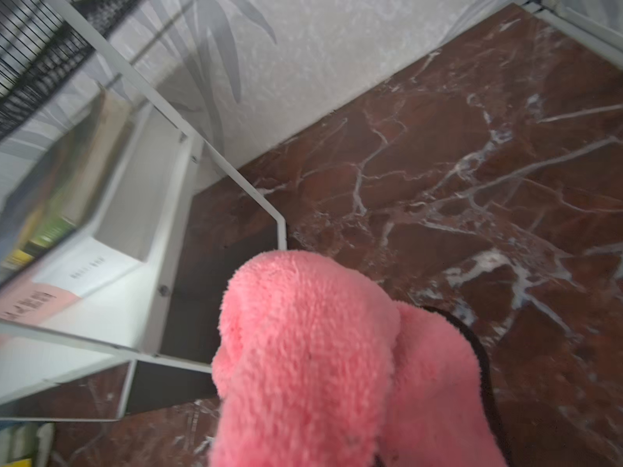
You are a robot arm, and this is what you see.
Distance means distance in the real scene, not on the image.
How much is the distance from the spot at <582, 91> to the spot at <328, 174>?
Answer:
285 mm
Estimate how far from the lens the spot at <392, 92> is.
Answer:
416 mm
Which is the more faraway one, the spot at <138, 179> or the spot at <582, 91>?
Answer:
The spot at <582, 91>
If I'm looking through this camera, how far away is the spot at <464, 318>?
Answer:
234 mm
